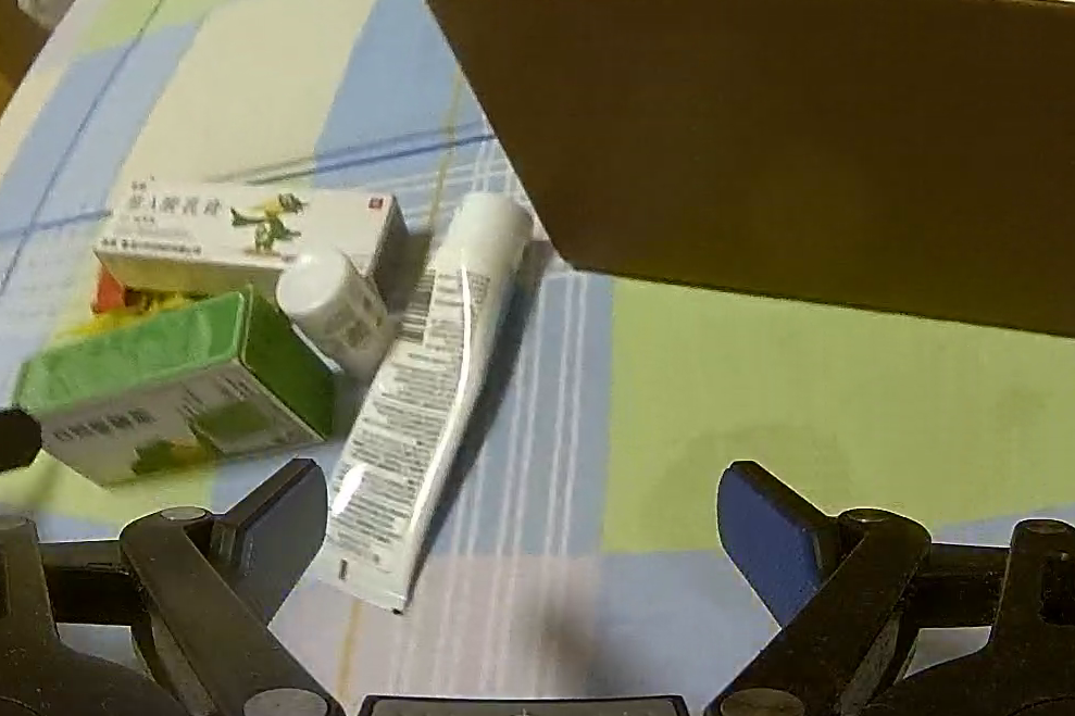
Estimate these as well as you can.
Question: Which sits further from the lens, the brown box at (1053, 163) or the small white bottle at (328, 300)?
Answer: Probably the small white bottle.

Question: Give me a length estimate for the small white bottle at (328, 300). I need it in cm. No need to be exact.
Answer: Around 4 cm long.

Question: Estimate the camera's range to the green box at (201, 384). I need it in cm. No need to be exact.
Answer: 24 cm, roughly.

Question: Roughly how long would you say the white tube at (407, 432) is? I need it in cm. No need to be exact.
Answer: It comes to about 14 cm.

